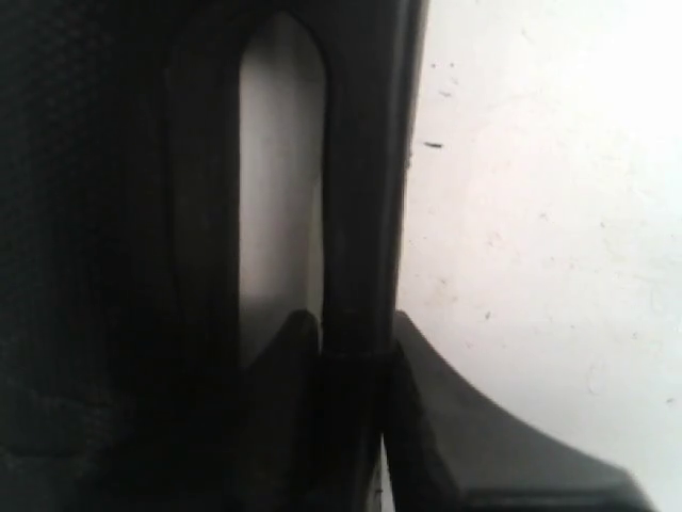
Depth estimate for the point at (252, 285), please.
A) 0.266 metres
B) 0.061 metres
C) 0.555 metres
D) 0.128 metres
D) 0.128 metres
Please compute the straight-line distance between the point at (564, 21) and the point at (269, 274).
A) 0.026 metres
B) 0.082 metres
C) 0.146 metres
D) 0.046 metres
B) 0.082 metres
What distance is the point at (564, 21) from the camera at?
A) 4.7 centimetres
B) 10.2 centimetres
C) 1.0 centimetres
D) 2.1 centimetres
B) 10.2 centimetres
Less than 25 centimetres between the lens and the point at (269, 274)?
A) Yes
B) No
A) Yes
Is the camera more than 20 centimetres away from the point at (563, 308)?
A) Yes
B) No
B) No
